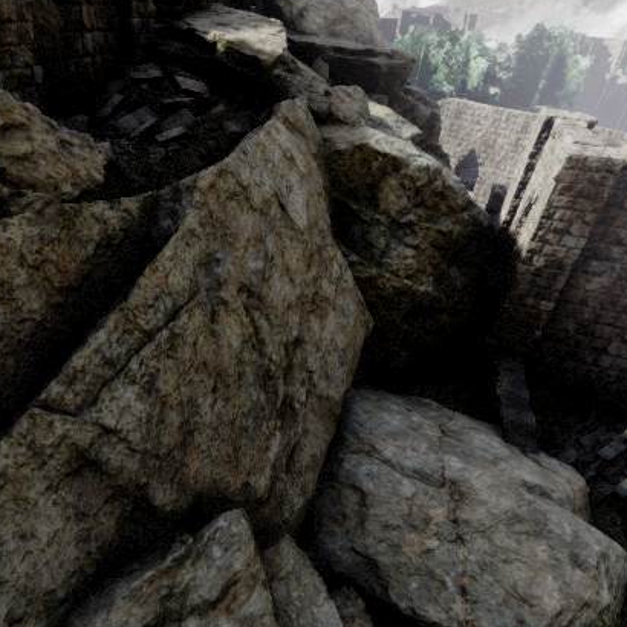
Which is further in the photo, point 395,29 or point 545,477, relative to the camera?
point 395,29

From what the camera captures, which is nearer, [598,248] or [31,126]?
[31,126]

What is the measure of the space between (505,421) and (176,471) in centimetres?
968

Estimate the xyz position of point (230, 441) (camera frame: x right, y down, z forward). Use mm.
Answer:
(-1395, 2104, 7760)

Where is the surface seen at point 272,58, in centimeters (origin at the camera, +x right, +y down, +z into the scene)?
(-111, -628, 1263)

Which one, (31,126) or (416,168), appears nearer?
(31,126)

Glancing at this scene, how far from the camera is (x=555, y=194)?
13.8 meters

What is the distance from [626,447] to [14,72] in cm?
1657

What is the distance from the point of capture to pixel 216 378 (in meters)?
7.71

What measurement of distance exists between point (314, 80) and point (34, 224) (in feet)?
45.7

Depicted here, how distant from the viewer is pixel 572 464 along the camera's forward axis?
13984mm

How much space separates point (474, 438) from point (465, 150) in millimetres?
30448

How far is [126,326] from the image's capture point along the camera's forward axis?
654 cm

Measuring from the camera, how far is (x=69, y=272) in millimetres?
6495

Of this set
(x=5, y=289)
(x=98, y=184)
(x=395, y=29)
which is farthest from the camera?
(x=395, y=29)

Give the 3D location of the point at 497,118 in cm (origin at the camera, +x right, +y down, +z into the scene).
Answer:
(1206, -1294, 3583)

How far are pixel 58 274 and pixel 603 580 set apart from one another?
1060 centimetres

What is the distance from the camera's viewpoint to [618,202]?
1391 cm

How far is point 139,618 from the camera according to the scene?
545 centimetres

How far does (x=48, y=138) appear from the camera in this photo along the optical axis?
6.56 m

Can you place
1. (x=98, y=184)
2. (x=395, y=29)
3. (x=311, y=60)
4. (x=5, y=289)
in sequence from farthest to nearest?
(x=395, y=29), (x=311, y=60), (x=98, y=184), (x=5, y=289)

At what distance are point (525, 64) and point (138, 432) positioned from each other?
61.5 m

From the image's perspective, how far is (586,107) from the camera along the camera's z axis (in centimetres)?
8089
